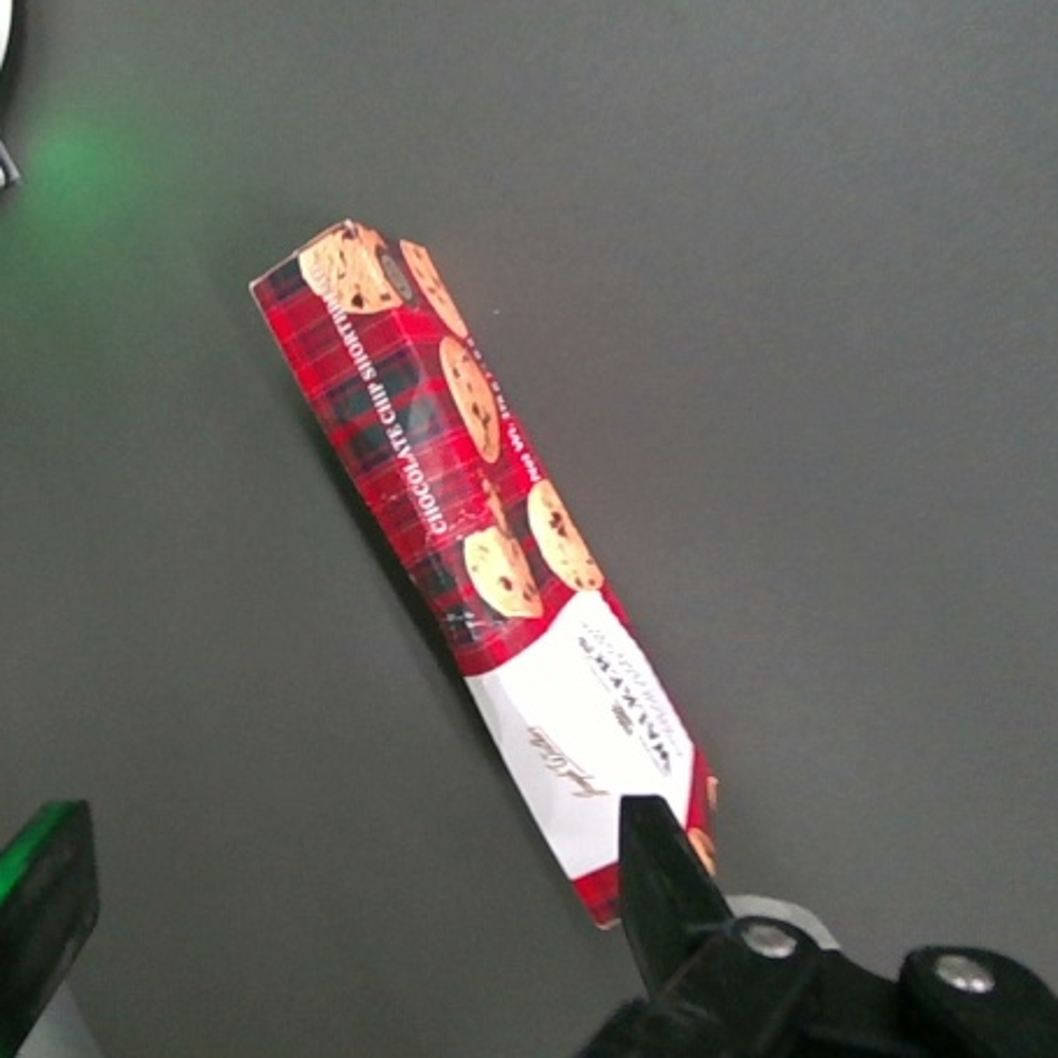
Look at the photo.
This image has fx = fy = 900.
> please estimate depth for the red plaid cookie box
278 millimetres
